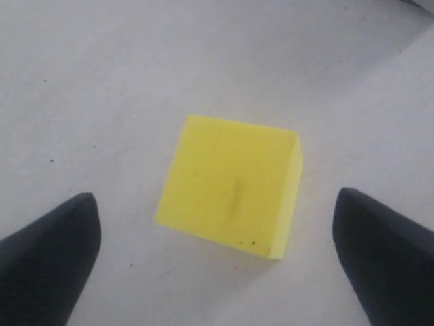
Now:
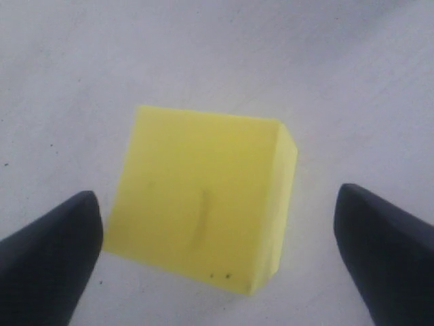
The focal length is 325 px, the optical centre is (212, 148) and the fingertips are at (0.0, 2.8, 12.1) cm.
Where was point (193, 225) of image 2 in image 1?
[228, 205]
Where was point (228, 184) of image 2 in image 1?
[256, 176]
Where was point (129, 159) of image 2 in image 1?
[180, 154]
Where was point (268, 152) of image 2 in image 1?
[286, 154]
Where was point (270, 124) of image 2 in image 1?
[289, 134]
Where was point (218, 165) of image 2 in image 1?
[249, 162]
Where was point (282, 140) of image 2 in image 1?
[296, 148]
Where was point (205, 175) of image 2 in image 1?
[238, 169]
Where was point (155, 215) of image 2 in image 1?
[199, 196]
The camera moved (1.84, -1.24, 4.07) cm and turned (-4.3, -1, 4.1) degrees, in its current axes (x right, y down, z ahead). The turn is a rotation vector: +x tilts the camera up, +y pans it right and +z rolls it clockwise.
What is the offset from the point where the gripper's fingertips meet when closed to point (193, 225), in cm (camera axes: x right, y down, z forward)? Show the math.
In image 1: (228, 205)
Lens distortion: small
With the camera's turn undone = (228, 205) rotated by (4.3, 1, -4.1) degrees = (237, 179)
Shift in y = 179 - 225 = -46 px
Pixels from centre = 179 - 148 = 31 px
Depth = (focal length × move down - pixels from centre × move ahead) / shift = (325 × (-1.24) - 31 × 4.07) / (-46) = (-403 - 126.17) / (-46) = -529.17 / (-46) = 11.5 cm
Right of the camera = (x - centre x) × depth / focal length = (193 - 212) × 11.5 / 325 = -0.7 cm
Down from the camera = (y - centre y) × depth / focal length = (225 - 148) × 11.5 / 325 = 2.7 cm
Offset = (right, down, depth) - fingertips = (-0.7, 2.7, 11.5) - (0.0, 2.8, 12.1) = (-0.7, -0.1, -0.6) cm
Between the fingers? yes
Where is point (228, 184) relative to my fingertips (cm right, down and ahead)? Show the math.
In image 1: (256, 176)
Lens distortion: small
With the camera's turn undone = (256, 176) rotated by (4.3, 1, -4.1) degrees = (263, 148)
Shift in y = 148 - 184 = -36 px
Pixels from centre = 148 - 148 = 0 px
Depth = (focal length × move down - pixels from centre × move ahead) / shift = (325 × (-1.24) - 0 × 4.07) / (-36) = (-403 - 0) / (-36) = -403 / (-36) = 11.2 cm
Right of the camera = (x - centre x) × depth / focal length = (228 - 212) × 11.2 / 325 = 0.6 cm
Down from the camera = (y - centre y) × depth / focal length = (184 - 148) × 11.2 / 325 = 1.2 cm
Offset = (right, down, depth) - fingertips = (0.6, 1.2, 11.2) - (0.0, 2.8, 12.1) = (0.6, -1.6, -0.9) cm
Between the fingers? no
